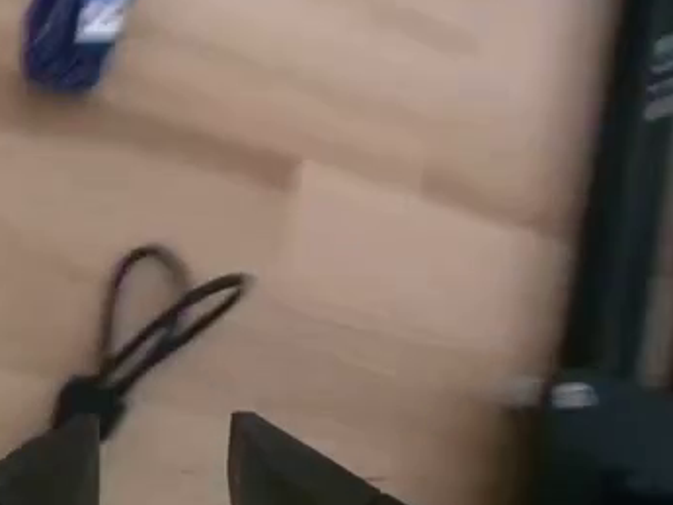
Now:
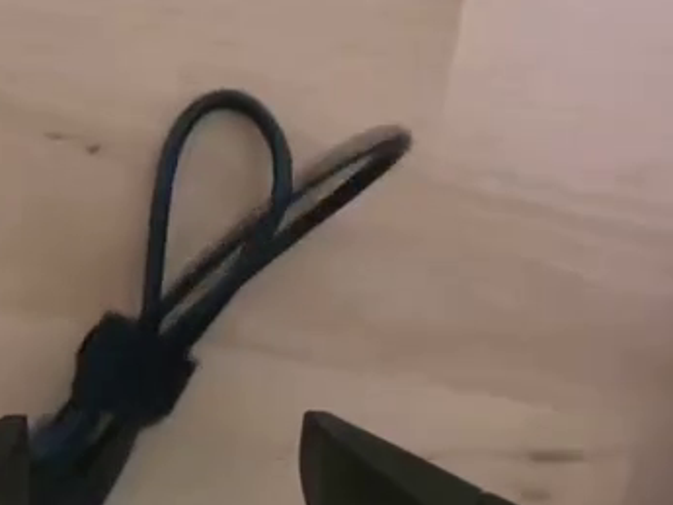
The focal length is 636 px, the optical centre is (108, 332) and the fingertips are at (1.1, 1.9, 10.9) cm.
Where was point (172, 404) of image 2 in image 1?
[110, 433]
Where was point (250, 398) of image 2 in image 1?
[161, 433]
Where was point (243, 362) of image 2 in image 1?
[156, 410]
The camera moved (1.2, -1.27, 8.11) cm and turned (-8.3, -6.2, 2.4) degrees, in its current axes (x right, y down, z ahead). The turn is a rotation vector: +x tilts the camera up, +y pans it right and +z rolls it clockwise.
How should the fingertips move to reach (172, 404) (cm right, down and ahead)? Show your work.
In image 1: (110, 433)
Lens distortion: small
With the camera's turn undone = (110, 433) rotated by (8.3, 6.2, -2.4) degrees = (181, 339)
Parallax in y = 339 − 404 = -65 px
Pixels from centre = 339 − 332 = 7 px
Depth = (focal length × move down − pixels from centre × move ahead) / parallax = (636 × (-1.27) − 7 × 8.11) / (-65) = (-807.72 − 56.77) / (-65) = -864.49 / (-65) = 13.3 cm
Right of the camera = (x − centre x) × depth / focal length = (172 − 108) × 13.3 / 636 = 1.3 cm
Down from the camera = (y − centre y) × depth / focal length = (404 − 332) × 13.3 / 636 = 1.5 cm
From the fingertips = (right, down, depth) − fingertips = (1.3, 1.5, 13.3) − (1.1, 1.9, 10.9) = (0.2, -0.4, 2.4) cm
Between the fingers? no
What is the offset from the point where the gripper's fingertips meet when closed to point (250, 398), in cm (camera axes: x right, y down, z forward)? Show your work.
In image 1: (161, 433)
Lens distortion: small
With the camera's turn undone = (161, 433) rotated by (8.3, 6.2, -2.4) degrees = (233, 337)
Parallax in y = 337 − 398 = -61 px
Pixels from centre = 337 − 332 = 5 px
Depth = (focal length × move down − pixels from centre × move ahead) / parallax = (636 × (-1.27) − 5 × 8.11) / (-61) = (-807.72 − 40.55) / (-61) = -848.27 / (-61) = 13.9 cm
Right of the camera = (x − centre x) × depth / focal length = (250 − 108) × 13.9 / 636 = 3.1 cm
Down from the camera = (y − centre y) × depth / focal length = (398 − 332) × 13.9 / 636 = 1.4 cm
From the fingertips = (right, down, depth) − fingertips = (3.1, 1.4, 13.9) − (1.1, 1.9, 10.9) = (2.0, -0.5, 3.0) cm
Between the fingers? no
